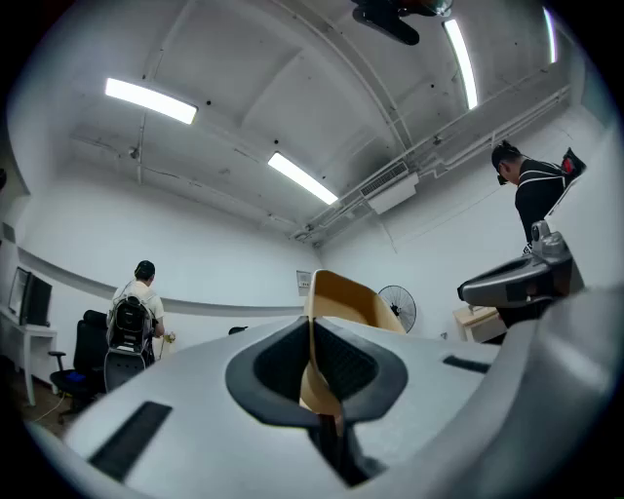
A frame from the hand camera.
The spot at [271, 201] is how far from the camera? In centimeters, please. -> Approximately 282.5 centimeters.
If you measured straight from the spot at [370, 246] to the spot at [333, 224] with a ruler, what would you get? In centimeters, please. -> Approximately 117.3 centimeters.
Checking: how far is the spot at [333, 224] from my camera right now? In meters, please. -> Approximately 3.879 meters.
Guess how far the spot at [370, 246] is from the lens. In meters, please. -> Approximately 3.139 meters.
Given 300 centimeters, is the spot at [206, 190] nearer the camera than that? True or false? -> True.
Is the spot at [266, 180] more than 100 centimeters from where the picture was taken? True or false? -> True.
